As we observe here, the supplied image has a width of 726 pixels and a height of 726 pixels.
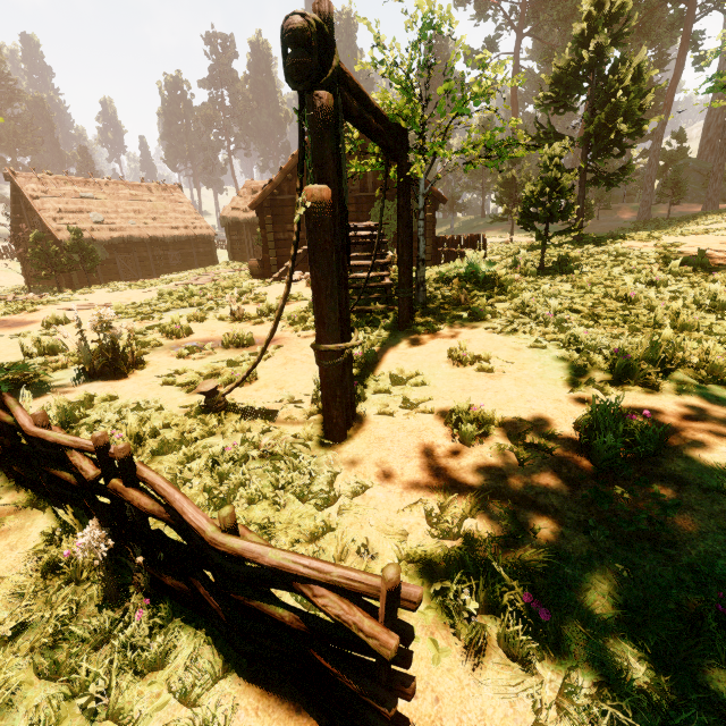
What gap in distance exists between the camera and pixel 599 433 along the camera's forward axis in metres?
3.39

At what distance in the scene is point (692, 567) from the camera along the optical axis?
7.34 feet

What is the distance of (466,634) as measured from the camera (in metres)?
2.05

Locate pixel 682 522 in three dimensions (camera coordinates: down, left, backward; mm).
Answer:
(1099, -2203, -2504)

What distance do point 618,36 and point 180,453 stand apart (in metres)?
19.9

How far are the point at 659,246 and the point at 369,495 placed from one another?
14.4 metres

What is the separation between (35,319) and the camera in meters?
10.3

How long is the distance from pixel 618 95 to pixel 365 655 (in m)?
17.2

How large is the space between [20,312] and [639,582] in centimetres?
1487

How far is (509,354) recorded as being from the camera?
17.5 ft

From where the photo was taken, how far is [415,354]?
19.1 feet

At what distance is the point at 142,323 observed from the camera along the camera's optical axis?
913 cm

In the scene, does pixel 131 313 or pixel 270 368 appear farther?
pixel 131 313

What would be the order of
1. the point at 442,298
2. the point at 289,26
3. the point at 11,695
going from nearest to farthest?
the point at 11,695 → the point at 289,26 → the point at 442,298

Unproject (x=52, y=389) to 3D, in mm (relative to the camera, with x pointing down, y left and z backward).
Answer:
(393, 4571, -5348)

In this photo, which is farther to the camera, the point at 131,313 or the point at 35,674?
the point at 131,313

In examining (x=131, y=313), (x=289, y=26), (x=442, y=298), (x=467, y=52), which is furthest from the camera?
(x=131, y=313)

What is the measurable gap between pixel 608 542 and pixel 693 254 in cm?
1214

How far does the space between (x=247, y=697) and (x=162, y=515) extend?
3.45 feet

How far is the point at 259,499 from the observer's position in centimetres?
309

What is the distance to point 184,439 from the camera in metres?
4.01

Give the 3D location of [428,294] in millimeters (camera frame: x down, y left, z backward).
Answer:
(-1645, -1564, -8703)

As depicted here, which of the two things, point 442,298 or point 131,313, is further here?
point 131,313
